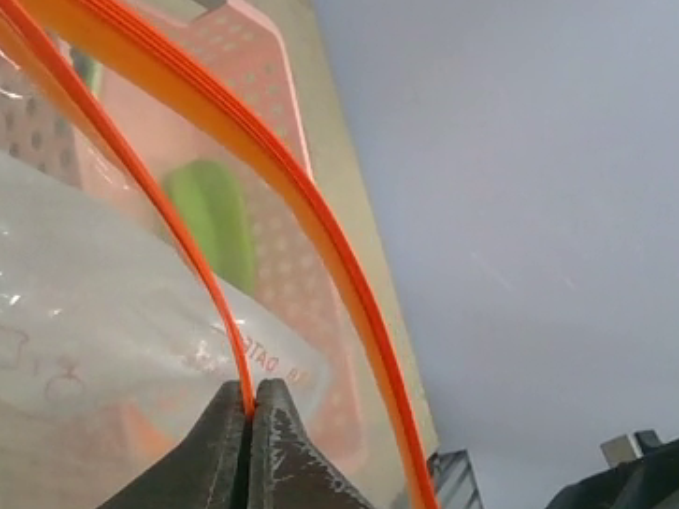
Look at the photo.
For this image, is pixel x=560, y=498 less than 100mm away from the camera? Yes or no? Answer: No.
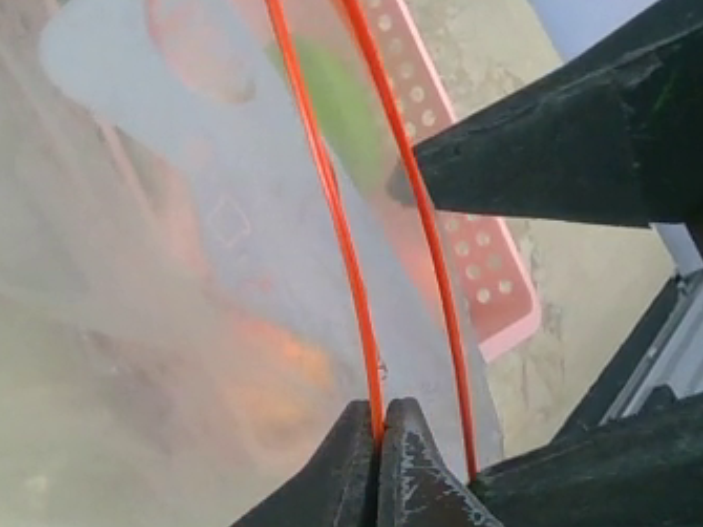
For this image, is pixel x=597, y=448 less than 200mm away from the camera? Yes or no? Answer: Yes.
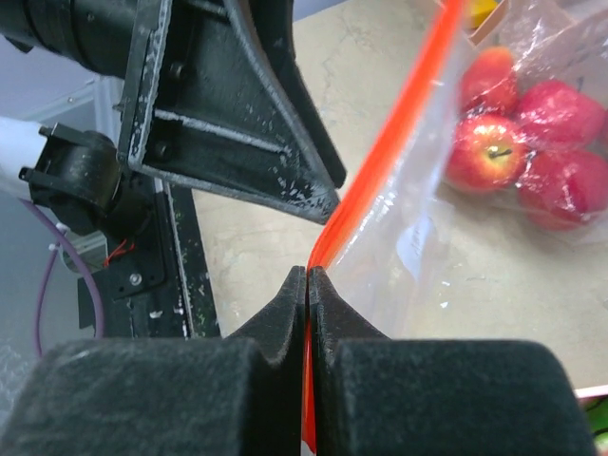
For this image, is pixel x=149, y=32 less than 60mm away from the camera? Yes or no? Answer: No.
